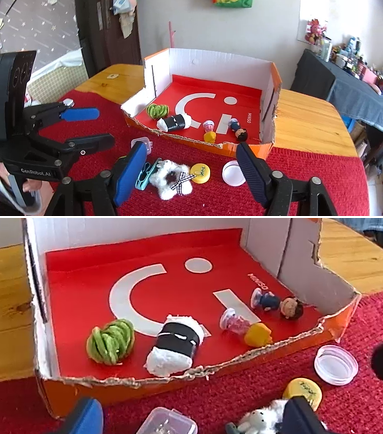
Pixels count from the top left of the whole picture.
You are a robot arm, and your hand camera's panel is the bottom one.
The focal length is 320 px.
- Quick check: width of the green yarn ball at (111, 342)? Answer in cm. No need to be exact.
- 4 cm
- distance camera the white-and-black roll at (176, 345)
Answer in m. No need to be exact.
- 0.24 m
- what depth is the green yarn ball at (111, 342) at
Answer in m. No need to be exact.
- 0.23 m
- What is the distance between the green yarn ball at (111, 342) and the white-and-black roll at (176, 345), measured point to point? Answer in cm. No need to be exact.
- 5 cm
